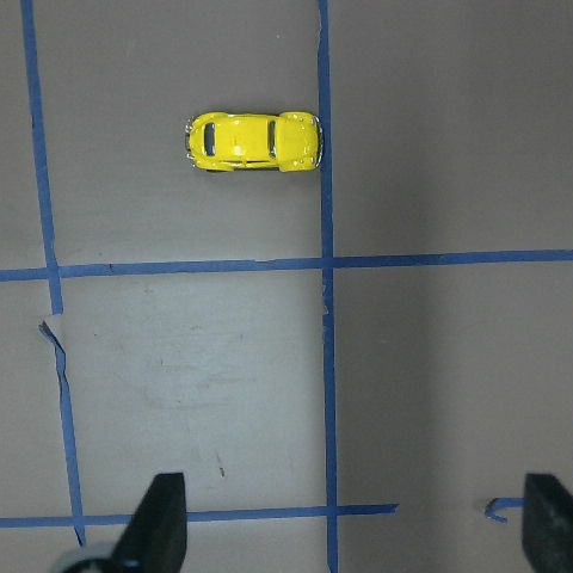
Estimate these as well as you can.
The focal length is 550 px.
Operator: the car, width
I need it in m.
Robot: Around 0.044 metres, I'd say.
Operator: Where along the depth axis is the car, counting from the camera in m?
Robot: Its depth is about 0.451 metres.
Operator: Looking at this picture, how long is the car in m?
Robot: I'd guess 0.116 metres.
